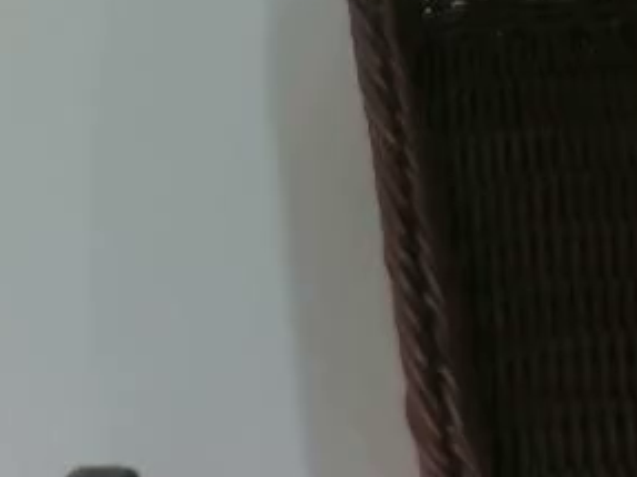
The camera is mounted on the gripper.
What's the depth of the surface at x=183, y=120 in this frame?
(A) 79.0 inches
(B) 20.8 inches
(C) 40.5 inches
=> (B)
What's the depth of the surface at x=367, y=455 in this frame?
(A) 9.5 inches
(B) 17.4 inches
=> (B)
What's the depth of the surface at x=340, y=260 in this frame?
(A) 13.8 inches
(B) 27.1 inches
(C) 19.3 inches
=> (C)
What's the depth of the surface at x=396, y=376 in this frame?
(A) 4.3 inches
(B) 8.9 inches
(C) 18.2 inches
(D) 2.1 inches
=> (C)
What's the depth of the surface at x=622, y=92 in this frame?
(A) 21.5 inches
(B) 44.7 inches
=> (A)
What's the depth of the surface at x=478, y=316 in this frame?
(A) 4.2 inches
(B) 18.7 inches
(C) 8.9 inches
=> (B)
